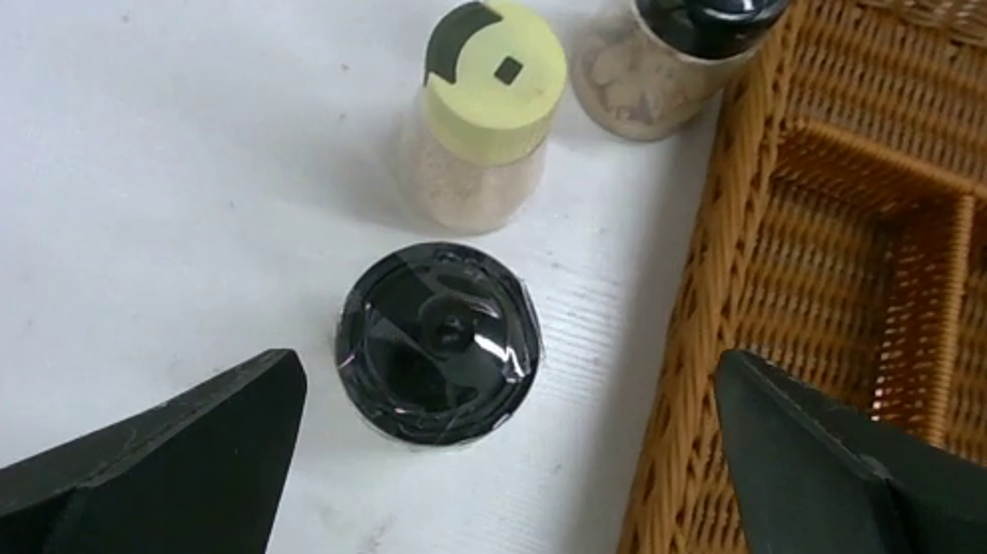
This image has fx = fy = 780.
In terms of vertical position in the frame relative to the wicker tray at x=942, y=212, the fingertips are further down.
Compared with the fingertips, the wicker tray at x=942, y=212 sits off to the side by 0.186 meters right.
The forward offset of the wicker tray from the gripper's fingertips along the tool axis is 0.158 meters.
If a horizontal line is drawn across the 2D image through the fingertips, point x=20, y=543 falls below it.
